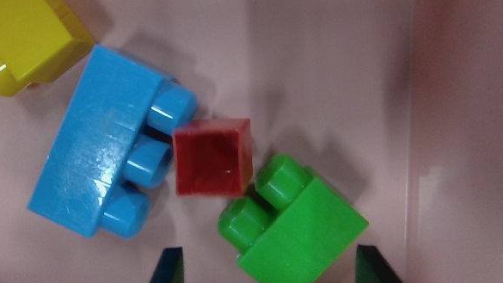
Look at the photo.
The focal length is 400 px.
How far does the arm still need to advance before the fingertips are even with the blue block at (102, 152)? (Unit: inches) Roughly 1.9 in.
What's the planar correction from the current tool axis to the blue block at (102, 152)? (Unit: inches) In gripper coordinates, pointing the fingers straight at the blue block at (102, 152) calls for a shift of 3.2 in to the left and 1.4 in up.
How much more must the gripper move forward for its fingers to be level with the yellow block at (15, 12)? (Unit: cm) 5.4 cm from the fingertips.
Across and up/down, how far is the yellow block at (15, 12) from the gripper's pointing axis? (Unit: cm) The in-plane displacement from the gripper axis to the yellow block at (15, 12) amounts to 12.6 cm to the left and 10.7 cm up.
